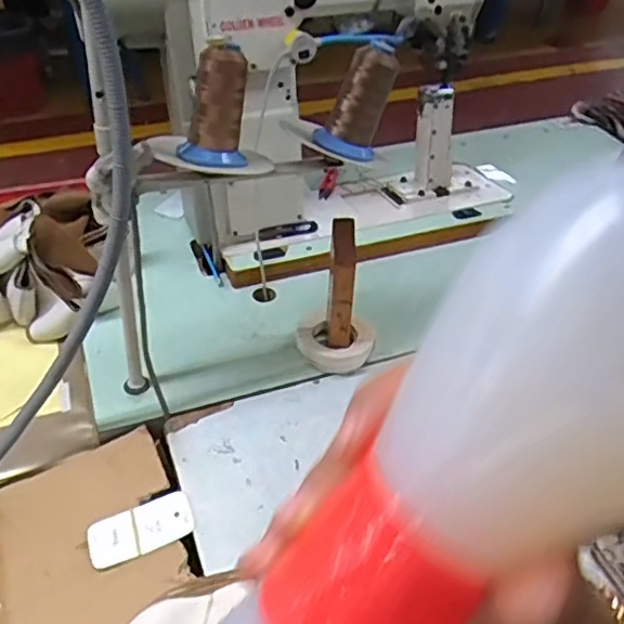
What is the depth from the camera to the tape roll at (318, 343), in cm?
85.9
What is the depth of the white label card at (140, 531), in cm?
67.9
